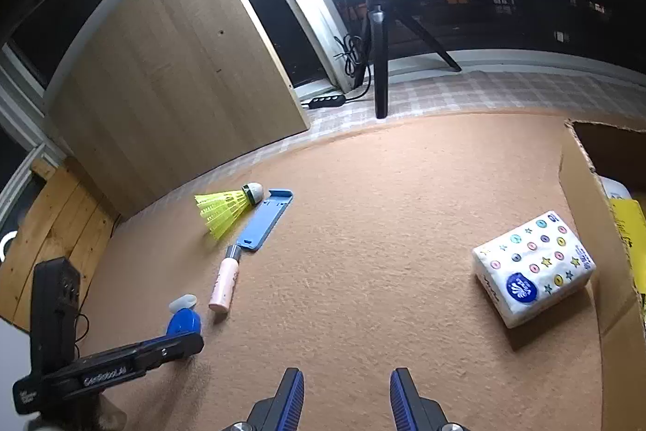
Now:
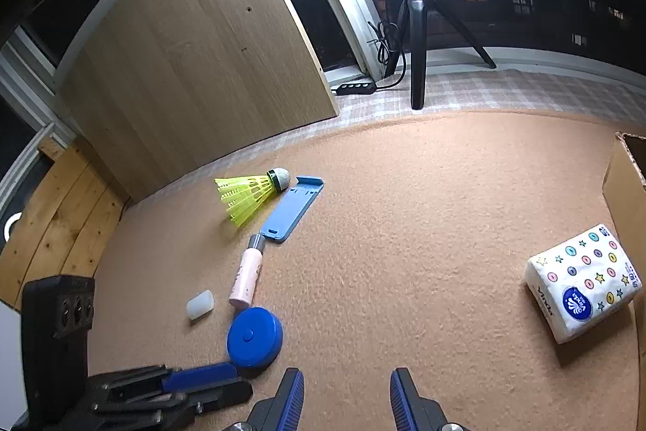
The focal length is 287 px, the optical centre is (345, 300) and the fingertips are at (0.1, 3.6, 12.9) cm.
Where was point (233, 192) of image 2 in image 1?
[211, 207]
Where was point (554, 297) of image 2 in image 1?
[497, 283]
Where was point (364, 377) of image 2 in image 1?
[326, 368]
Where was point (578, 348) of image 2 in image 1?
[531, 332]
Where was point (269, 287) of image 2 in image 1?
[244, 292]
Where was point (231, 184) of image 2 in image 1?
[209, 199]
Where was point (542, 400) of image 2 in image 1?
[495, 383]
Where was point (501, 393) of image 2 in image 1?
[452, 377]
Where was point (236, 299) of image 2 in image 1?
[216, 304]
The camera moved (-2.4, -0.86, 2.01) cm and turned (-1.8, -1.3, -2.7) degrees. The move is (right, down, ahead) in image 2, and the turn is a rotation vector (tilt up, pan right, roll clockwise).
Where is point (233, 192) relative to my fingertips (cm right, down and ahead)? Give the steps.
Same point in image 1: (211, 207)
Lens distortion: too large to triangulate
Estimated depth ~ 26.3 cm
Right of the camera ~ -11.5 cm
Down from the camera ~ -11.1 cm
From the fingertips = (right, down, depth) - fingertips = (-11.5, -11.1, 26.3) - (0.1, 3.6, 12.9) = (-11.6, -14.7, 13.4) cm
Between the fingers? no
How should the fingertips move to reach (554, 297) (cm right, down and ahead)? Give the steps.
Same point in image 1: (497, 283)
Lens distortion: too large to triangulate
Estimated depth ~ 13.1 cm
Right of the camera ~ 11.9 cm
Down from the camera ~ -0.2 cm
From the fingertips = (right, down, depth) - fingertips = (11.9, -0.2, 13.1) - (0.1, 3.6, 12.9) = (11.8, -3.8, 0.2) cm
Between the fingers? no
